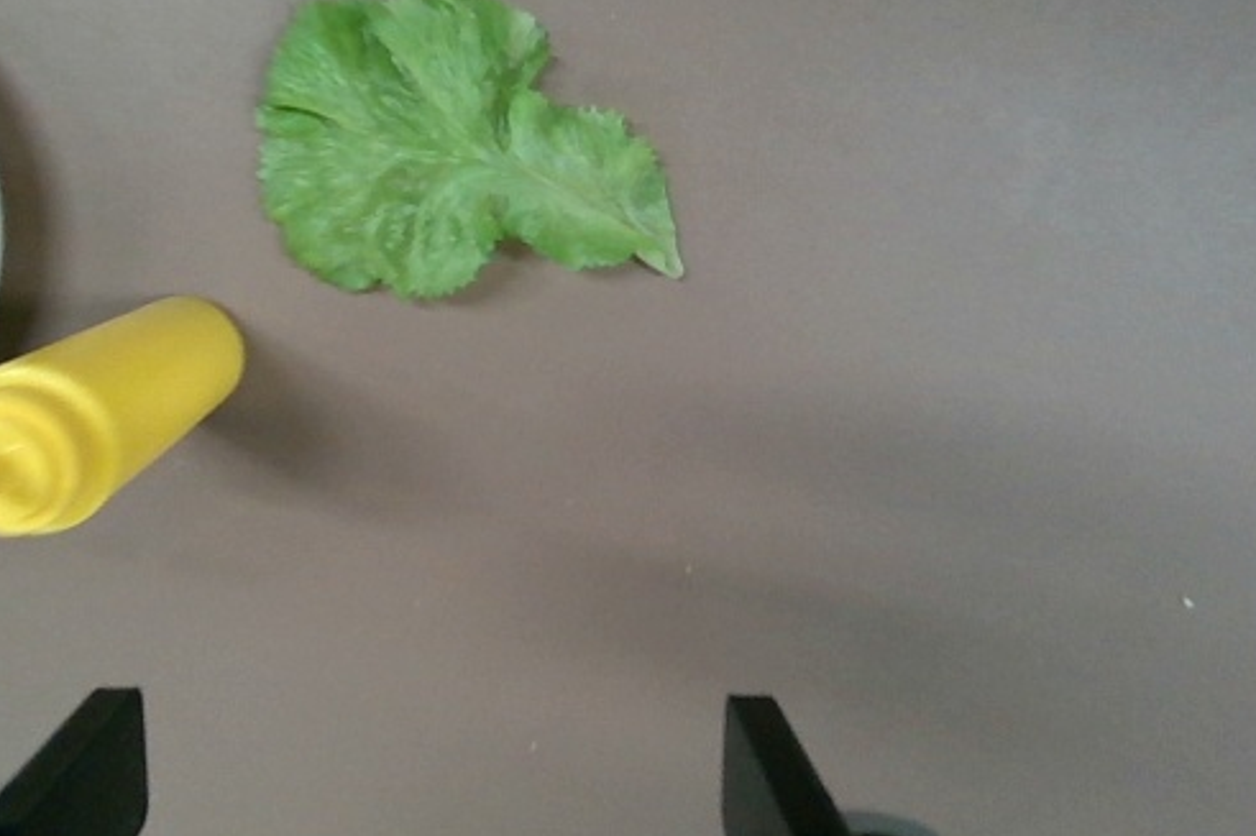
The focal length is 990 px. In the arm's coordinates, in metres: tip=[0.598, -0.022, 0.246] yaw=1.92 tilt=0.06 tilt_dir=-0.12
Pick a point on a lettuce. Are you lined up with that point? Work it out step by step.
Lettuce: at (415, 152)
Going straight down, the gripper lands at: (492, 402)
Gap right in the picture ≈ -0.027 m
Gap up in the picture ≈ 0.100 m
Picture right, in the arm's axes = (cos(yaw), sin(yaw)) = (cos(1.92), sin(1.92)) = (-0.342, 0.940)
Picture up, in the arm's axes = (-sin(yaw), cos(yaw)) = (-0.940, -0.342)
Move = gap right × picture right + gap up × picture up = -0.027 × (-0.342, 0.940) + 0.100 × (-0.940, -0.342) = (-0.085, -0.060) m
New position = tip + move = (0.598, -0.022) + (-0.085, -0.060) = (0.513, -0.082) m
Distance to move = √((-0.085)² + (-0.060)²) = 0.104 m
Lined up (within 0.02 m)? 0.104 ≥ 0.02, so no
